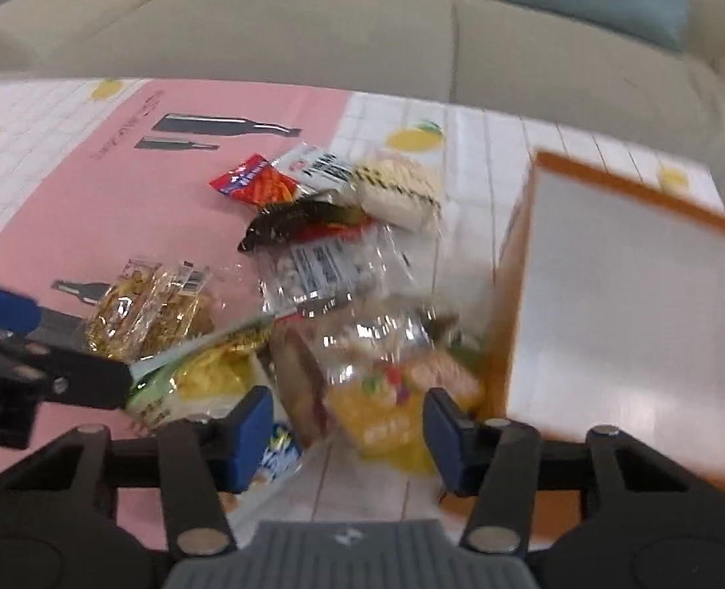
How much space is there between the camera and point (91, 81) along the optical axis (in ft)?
2.009

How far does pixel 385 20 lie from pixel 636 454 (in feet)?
2.814

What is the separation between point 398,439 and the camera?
200mm

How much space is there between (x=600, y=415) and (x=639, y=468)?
26.5 centimetres

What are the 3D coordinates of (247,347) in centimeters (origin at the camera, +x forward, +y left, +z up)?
(26.0, 6.2, -2.8)

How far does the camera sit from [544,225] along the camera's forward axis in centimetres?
35.1

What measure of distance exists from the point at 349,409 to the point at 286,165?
306 millimetres

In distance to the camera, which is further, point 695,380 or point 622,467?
point 695,380

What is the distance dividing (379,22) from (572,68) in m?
0.337

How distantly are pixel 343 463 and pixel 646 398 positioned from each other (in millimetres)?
225

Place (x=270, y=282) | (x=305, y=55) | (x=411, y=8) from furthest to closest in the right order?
(x=411, y=8) → (x=305, y=55) → (x=270, y=282)

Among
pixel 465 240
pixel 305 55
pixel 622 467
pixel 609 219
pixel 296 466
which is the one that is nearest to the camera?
pixel 622 467

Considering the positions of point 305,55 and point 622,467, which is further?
point 305,55

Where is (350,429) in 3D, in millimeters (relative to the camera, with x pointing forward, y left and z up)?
(201, 5, -56)

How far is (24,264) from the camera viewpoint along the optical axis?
366 mm

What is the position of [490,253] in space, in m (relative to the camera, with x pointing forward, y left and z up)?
(0.407, -0.108, 0.034)

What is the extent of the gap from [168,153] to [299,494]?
37.8 centimetres

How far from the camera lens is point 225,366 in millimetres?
253

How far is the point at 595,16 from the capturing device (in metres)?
0.893

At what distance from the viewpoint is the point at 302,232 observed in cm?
37.5

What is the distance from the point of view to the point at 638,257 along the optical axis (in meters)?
0.337

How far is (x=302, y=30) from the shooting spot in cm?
71.9

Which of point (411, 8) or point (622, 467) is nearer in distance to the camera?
point (622, 467)
